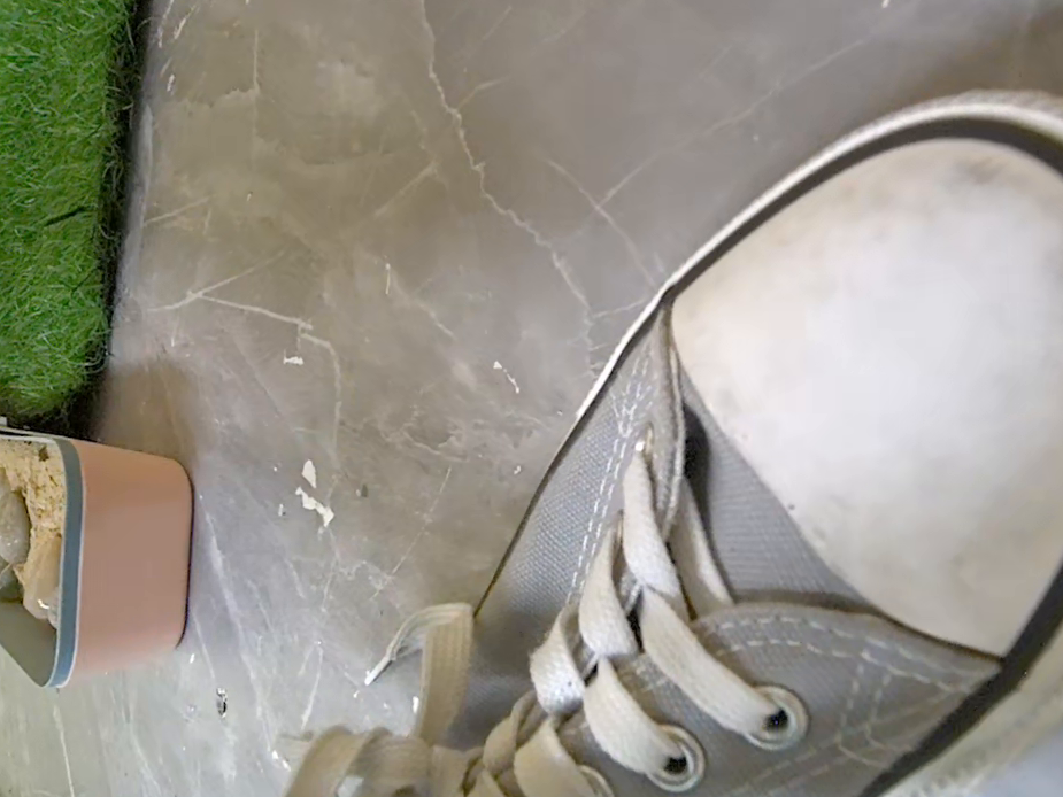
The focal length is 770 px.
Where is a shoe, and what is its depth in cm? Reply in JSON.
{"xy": [860, 531], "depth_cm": 10.3}
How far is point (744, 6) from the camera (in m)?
0.16
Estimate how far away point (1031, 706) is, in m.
0.10
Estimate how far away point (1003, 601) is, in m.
0.10
